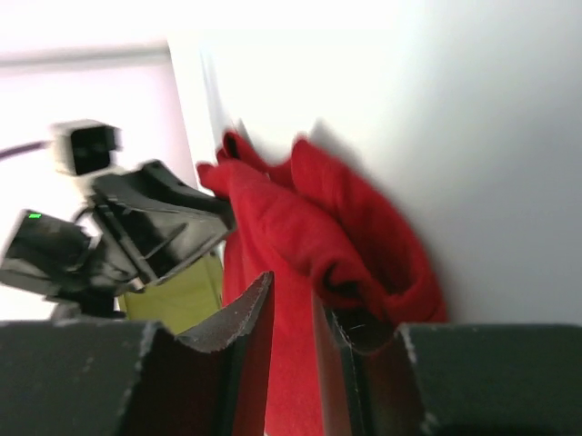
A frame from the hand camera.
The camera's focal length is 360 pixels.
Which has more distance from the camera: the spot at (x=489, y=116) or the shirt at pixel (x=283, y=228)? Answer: The shirt at pixel (x=283, y=228)
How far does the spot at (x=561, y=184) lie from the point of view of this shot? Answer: About 7.9 cm
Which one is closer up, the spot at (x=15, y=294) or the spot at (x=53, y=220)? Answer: The spot at (x=53, y=220)
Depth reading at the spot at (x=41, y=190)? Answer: About 70.3 cm
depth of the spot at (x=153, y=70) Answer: About 72.0 cm
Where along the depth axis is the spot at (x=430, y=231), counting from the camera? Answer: About 12.2 cm
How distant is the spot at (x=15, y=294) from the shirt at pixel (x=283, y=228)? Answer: About 82.0 cm
